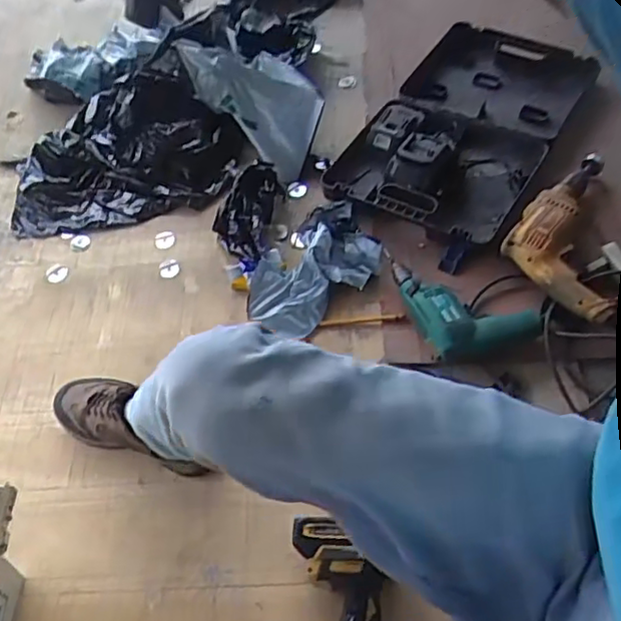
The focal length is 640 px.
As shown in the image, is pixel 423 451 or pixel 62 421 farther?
pixel 62 421

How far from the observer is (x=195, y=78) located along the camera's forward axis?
44.17 inches

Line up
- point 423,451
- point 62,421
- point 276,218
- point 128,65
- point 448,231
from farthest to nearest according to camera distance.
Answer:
1. point 128,65
2. point 276,218
3. point 448,231
4. point 62,421
5. point 423,451

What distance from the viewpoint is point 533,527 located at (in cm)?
44.3

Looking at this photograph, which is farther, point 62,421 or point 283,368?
point 62,421

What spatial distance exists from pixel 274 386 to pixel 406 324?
55.9 cm

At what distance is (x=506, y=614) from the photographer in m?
0.472

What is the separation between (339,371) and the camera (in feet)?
1.491

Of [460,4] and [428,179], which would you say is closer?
[428,179]

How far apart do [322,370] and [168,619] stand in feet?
1.605

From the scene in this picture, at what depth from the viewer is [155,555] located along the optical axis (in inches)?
31.57

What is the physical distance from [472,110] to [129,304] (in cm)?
75.7

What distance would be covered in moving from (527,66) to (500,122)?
18.8 centimetres

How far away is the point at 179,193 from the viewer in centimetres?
117.2

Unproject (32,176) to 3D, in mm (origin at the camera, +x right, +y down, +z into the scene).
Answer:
(-523, -252, 1202)

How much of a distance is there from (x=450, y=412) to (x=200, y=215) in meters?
0.776

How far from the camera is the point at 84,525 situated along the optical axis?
0.845 meters

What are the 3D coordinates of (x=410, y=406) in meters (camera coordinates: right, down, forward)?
(0.071, 0.068, 0.455)

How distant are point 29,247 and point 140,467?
20.15 inches

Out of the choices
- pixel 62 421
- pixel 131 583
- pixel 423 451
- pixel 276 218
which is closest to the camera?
pixel 423 451

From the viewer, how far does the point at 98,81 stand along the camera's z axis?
53.62 inches

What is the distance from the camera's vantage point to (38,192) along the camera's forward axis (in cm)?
119.3

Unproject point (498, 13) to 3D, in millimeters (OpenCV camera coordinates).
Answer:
(431, -682, 1465)
